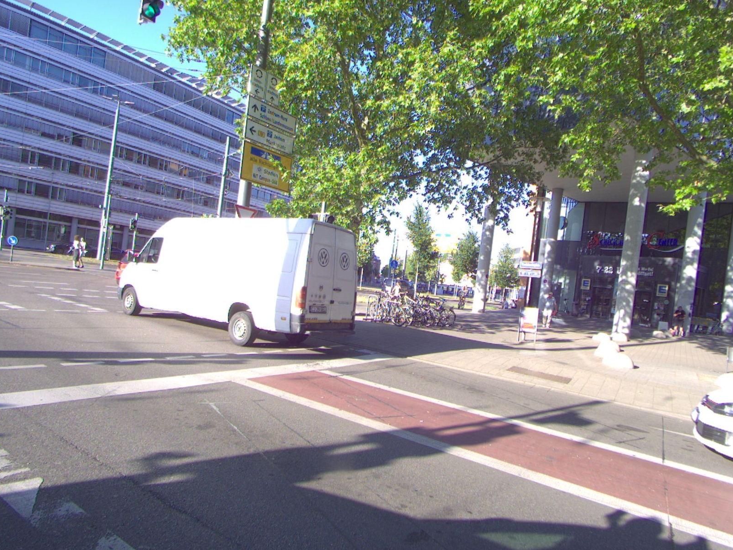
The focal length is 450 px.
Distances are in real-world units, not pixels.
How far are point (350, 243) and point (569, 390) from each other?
514 cm

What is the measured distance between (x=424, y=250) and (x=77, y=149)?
44658 millimetres

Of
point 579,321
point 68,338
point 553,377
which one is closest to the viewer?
point 68,338

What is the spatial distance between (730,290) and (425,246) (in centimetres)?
2184

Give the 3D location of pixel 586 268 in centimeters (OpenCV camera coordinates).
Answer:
(1705, -47, 3463)

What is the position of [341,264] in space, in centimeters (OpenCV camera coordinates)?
(-49, -20, 913)

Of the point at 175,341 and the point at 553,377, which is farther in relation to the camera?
the point at 553,377

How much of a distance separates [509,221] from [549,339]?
230 inches

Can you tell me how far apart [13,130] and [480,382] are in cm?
6093

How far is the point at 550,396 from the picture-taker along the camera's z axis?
785 centimetres

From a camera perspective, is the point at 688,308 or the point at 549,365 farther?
the point at 688,308

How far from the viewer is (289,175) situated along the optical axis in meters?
16.0

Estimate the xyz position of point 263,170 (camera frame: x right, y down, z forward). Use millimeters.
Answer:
(-3408, -3306, 15128)

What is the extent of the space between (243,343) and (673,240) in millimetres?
32000

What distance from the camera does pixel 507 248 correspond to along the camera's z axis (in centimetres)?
5363

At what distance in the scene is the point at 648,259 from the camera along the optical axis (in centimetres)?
3100

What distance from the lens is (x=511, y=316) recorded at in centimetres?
3043

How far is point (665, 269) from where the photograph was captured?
98.7 ft

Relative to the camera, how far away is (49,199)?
53169 millimetres

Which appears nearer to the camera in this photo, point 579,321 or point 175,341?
point 175,341

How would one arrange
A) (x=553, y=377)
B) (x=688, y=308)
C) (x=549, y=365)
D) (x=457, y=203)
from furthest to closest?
(x=688, y=308) → (x=457, y=203) → (x=549, y=365) → (x=553, y=377)

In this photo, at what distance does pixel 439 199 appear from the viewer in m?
21.8

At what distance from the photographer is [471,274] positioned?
45.3 meters
